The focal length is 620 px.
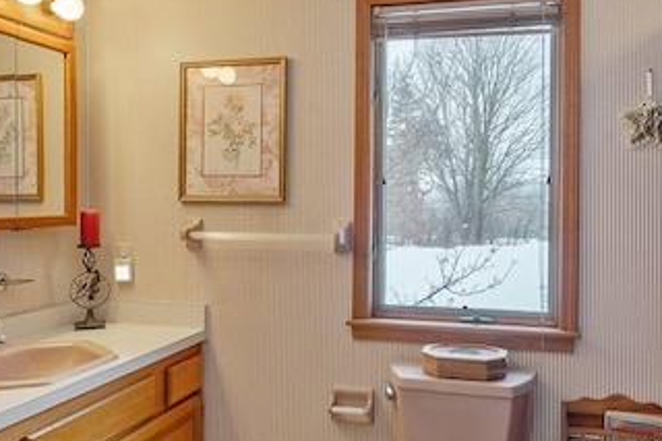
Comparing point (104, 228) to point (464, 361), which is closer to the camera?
point (464, 361)

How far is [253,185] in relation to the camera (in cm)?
246

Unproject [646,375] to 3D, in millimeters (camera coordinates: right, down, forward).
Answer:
(1082, 528, 2073)

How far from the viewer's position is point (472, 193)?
2.28 metres

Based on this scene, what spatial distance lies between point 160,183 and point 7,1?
84 centimetres

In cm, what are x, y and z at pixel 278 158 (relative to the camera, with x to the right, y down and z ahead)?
(-20, -24, 242)

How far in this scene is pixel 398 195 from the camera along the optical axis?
2365mm

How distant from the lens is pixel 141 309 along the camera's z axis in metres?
2.64

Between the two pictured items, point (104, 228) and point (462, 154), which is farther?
point (104, 228)

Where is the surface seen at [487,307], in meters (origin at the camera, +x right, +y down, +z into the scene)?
(0.59, 0.32, 2.29)

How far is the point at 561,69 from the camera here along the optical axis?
2125mm

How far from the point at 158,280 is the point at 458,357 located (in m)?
1.28

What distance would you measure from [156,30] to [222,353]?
53.1 inches

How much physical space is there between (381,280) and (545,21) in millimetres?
1134

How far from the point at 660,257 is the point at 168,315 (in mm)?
1881

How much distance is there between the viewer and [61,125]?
2467mm

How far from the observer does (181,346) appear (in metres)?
2.41

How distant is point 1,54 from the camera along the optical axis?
7.24ft

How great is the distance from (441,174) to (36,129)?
4.96 feet

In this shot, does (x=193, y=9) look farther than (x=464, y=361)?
Yes

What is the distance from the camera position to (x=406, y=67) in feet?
7.65
